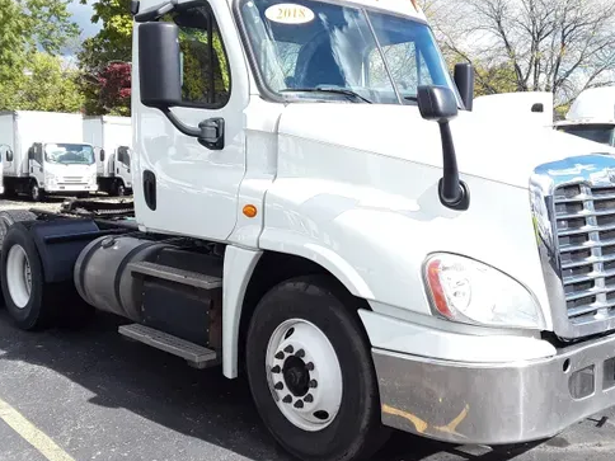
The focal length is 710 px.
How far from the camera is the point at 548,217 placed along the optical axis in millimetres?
3061

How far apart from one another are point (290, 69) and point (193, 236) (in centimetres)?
124

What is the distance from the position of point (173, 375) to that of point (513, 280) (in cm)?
304

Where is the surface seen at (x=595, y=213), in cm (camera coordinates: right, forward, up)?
(131, 323, 8)

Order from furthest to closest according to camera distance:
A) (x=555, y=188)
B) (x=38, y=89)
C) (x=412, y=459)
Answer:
(x=38, y=89), (x=412, y=459), (x=555, y=188)

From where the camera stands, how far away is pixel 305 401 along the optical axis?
12.0 ft

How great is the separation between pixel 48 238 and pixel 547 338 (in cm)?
452

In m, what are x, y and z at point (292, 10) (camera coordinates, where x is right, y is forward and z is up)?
(-0.09, 4.21, 1.31)

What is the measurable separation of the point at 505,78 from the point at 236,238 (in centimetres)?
3003

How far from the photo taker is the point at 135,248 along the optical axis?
5.17 m

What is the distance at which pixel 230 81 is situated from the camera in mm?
4089

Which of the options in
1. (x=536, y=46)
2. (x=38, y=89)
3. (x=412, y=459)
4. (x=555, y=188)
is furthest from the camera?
(x=38, y=89)

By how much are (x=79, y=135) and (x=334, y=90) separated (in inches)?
971

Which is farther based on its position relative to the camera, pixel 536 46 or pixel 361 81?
pixel 536 46

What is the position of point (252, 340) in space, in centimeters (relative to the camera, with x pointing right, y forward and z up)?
(-31, 393, -61)

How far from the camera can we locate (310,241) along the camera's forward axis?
3.55 metres

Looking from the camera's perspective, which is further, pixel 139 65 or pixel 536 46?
pixel 536 46

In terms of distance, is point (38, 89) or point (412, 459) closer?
point (412, 459)

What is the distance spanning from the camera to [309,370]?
362 cm

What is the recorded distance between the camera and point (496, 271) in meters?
3.08

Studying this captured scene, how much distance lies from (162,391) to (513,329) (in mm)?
2738

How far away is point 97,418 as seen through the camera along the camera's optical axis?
4.44 metres

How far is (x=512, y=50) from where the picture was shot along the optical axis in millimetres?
31171
